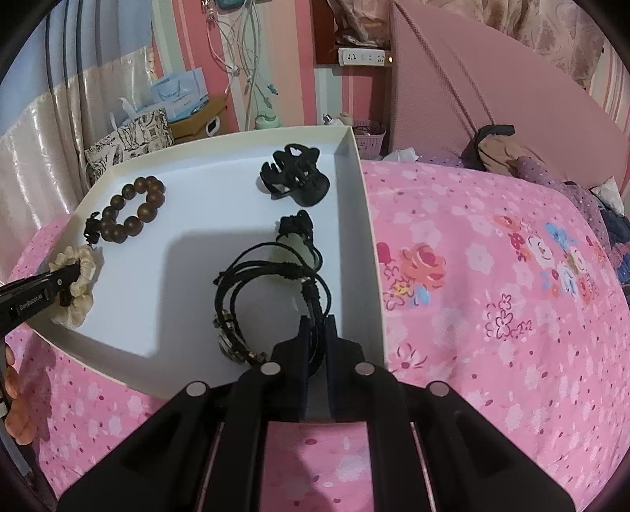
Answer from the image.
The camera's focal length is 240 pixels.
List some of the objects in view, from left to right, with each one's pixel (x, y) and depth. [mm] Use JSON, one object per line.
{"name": "brown bead bracelet", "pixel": [110, 231], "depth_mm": 179}
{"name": "white box", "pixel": [149, 329], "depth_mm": 138}
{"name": "brown cardboard box", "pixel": [193, 127], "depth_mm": 520}
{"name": "black cord bracelet", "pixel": [230, 282], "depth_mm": 140}
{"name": "black hair claw clip", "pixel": [295, 173], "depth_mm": 177}
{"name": "white power strip", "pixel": [347, 56], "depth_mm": 542}
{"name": "pink plastic basket", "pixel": [369, 147], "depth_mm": 725}

